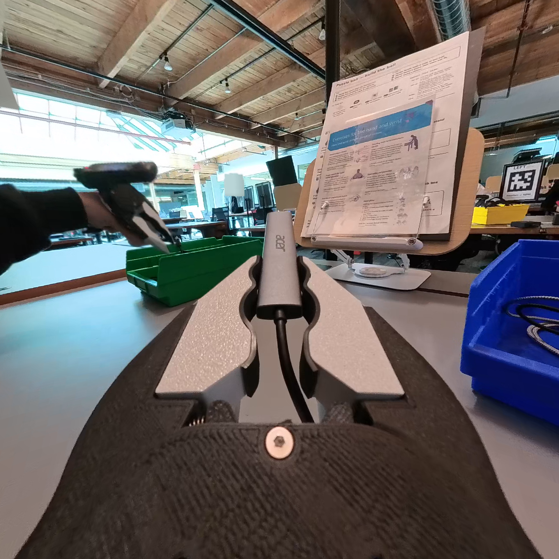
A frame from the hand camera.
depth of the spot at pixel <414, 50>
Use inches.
127.8 inches
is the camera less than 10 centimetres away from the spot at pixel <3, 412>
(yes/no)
No
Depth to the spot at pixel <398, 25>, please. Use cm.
275.0 centimetres
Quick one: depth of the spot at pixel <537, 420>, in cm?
18.4 centimetres
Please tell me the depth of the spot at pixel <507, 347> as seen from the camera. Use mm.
271 millimetres
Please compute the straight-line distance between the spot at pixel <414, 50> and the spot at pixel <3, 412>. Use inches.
195.2 inches
